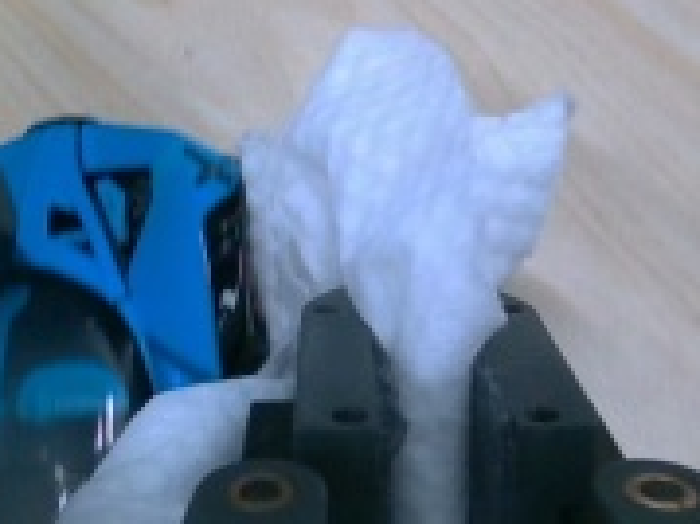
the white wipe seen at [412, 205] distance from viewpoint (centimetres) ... 8.4
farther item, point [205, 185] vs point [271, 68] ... point [271, 68]
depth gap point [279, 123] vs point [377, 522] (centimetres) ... 7.7
